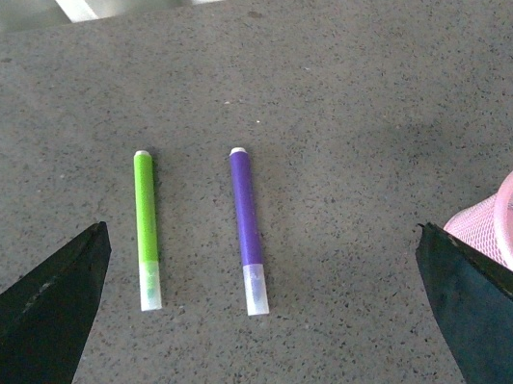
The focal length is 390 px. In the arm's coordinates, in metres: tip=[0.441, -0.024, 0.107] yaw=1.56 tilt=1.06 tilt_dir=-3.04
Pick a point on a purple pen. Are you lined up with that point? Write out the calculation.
Purple pen: at (256, 299)
Going straight down, the gripper lands at: (282, 328)
Gap right in the picture ≈ -0.017 m
Gap up in the picture ≈ 0.019 m
Picture right, in the arm's axes = (cos(yaw), sin(yaw)) = (cos(1.56), sin(1.56)) = (0.011, 1.000)
Picture up, in the arm's axes = (-sin(yaw), cos(yaw)) = (-1.000, 0.011)
Move = gap right × picture right + gap up × picture up = -0.017 × (0.011, 1.000) + 0.019 × (-1.000, 0.011) = (-0.019, -0.017) m
Target = tip + move = (0.441, -0.024) + (-0.019, -0.017) = (0.422, -0.041) m
Length of the move = √((-0.019)² + (-0.017)²) = 0.025 m
Lined up (within 0.02 m)? 0.025 ≥ 0.02, so no
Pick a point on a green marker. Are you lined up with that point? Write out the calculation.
Green marker: at (143, 163)
Going straight down, the gripper lands at: (282, 328)
Gap right in the picture ≈ -0.111 m
Gap up in the picture ≈ 0.131 m
Picture right, in the arm's axes = (cos(yaw), sin(yaw)) = (cos(1.56), sin(1.56)) = (0.011, 1.000)
Picture up, in the arm's axes = (-sin(yaw), cos(yaw)) = (-1.000, 0.011)
Move = gap right × picture right + gap up × picture up = -0.111 × (0.011, 1.000) + 0.131 × (-1.000, 0.011) = (-0.132, -0.110) m
Target = tip + move = (0.441, -0.024) + (-0.132, -0.110) = (0.309, -0.134) m
Length of the move = √((-0.132)² + (-0.110)²) = 0.172 m
Lined up (within 0.02 m)? 0.172 ≥ 0.02, so no
